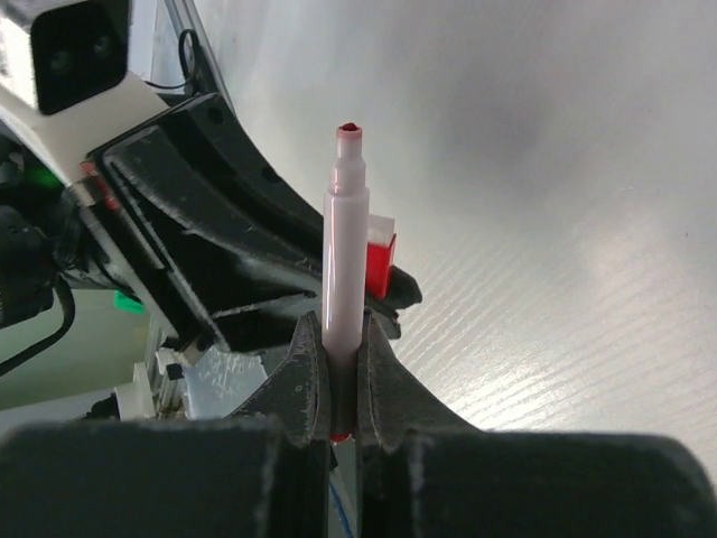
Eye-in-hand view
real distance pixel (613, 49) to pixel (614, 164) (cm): 3.8
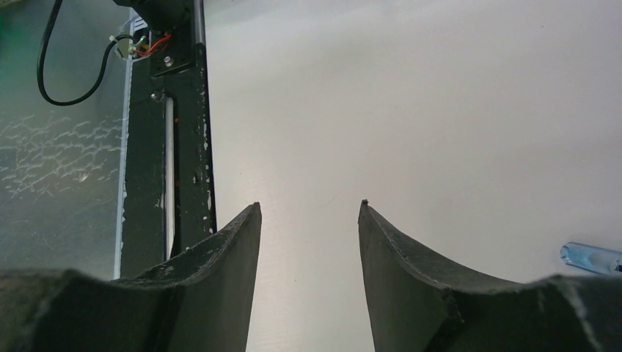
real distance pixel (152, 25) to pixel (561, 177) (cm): 55.0
